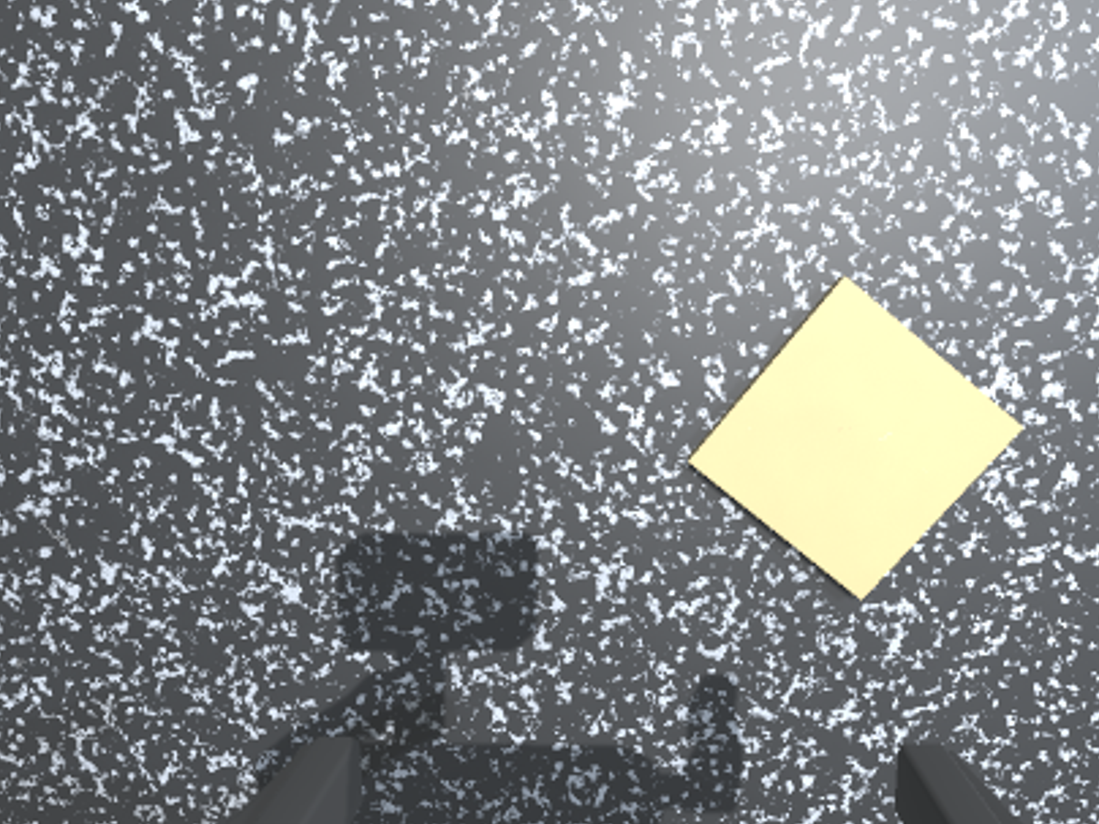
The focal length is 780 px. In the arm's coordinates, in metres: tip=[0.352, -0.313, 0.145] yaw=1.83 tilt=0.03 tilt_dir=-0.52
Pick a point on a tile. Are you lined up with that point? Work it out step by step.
Tile: pixel (852, 439)
Spot straight below the gripper: (634, 555)
Offset right in the picture ≈ 0.069 m
Offset up in the picture ≈ 0.041 m
Picture right, in the arm's axes = (cos(yaw), sin(yaw)) = (cos(1.83), sin(1.83)) = (-0.256, 0.967)
Picture up, in the arm's axes = (-sin(yaw), cos(yaw)) = (-0.967, -0.256)
Move = offset right × picture right + offset up × picture up = 0.069 × (-0.256, 0.967) + 0.041 × (-0.967, -0.256) = (-0.057, 0.056) m
Target = tip + move = (0.352, -0.313) + (-0.057, 0.056) = (0.295, -0.257) m
Distance to move = √((-0.057)² + 0.056²) = 0.080 m
Lined up (within 0.02 m)? 0.080 ≥ 0.02, so no
